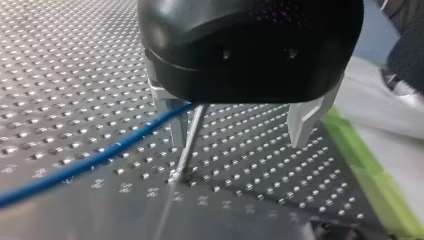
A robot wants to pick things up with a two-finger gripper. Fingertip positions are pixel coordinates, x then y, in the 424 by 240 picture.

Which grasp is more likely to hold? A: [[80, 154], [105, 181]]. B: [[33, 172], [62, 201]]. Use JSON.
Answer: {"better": "A", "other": "slips"}

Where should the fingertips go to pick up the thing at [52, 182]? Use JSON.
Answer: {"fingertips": [[83, 154], [109, 177]]}

